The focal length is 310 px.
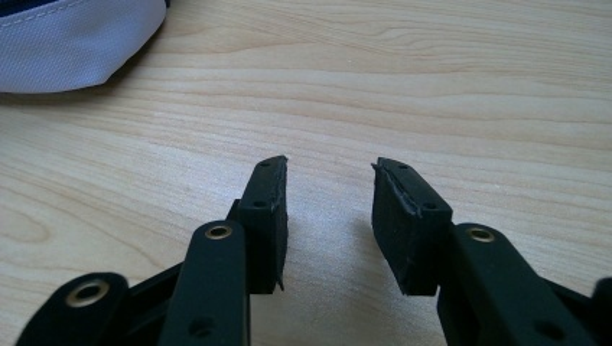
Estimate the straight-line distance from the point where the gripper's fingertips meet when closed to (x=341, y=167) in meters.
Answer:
0.02

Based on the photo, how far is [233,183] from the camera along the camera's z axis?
124 mm

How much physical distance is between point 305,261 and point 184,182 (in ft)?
0.19

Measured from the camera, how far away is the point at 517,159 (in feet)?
0.43

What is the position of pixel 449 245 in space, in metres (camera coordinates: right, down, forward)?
(0.031, 0.016, 0.068)

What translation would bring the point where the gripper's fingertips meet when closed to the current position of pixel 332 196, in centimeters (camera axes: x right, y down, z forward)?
(0.2, 0.3, 0.9)

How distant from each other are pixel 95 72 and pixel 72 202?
2.22 inches

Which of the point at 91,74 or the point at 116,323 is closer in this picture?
the point at 116,323

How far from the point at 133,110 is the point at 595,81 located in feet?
0.74

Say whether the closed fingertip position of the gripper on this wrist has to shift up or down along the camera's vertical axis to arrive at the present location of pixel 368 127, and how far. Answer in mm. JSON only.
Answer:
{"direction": "up", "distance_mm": 27}

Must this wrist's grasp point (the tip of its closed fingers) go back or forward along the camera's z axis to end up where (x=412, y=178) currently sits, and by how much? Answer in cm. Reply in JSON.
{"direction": "back", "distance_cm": 3.0}

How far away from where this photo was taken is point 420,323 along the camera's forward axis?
0.321 ft

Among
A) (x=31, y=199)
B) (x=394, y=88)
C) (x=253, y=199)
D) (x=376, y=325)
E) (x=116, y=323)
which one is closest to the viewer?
(x=116, y=323)

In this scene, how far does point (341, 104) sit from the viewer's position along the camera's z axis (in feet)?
0.48

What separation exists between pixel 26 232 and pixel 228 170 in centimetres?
7.5

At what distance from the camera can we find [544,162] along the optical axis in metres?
0.13

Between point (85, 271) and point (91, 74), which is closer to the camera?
point (85, 271)

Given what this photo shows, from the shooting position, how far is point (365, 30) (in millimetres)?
178

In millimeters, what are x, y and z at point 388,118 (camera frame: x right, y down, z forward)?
(38, -24, 143)

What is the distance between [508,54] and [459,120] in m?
0.06

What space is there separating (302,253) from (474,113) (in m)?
0.10

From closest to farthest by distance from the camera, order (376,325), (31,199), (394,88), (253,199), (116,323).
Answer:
(116,323)
(253,199)
(376,325)
(31,199)
(394,88)

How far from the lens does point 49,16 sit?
11.5 centimetres

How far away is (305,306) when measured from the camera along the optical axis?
0.10 m

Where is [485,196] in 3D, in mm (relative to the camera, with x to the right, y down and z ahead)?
(70, 9, 122)

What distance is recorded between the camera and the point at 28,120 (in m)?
0.14
